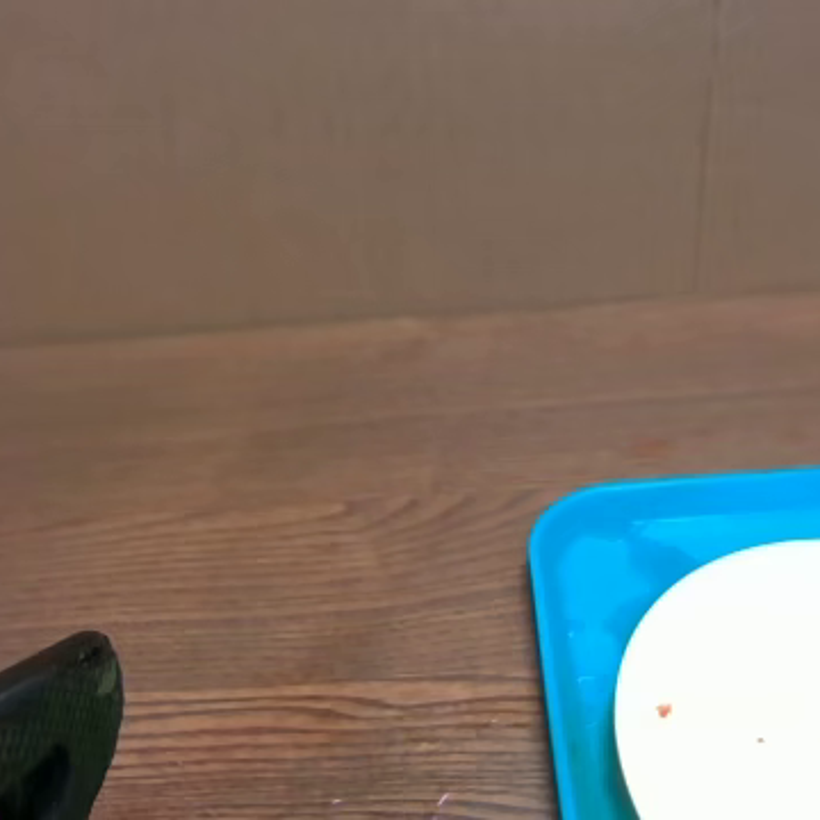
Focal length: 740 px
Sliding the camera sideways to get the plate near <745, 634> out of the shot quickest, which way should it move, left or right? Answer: left
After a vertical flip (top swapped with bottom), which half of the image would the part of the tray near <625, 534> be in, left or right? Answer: right
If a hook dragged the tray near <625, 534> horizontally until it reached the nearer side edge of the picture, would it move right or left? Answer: right
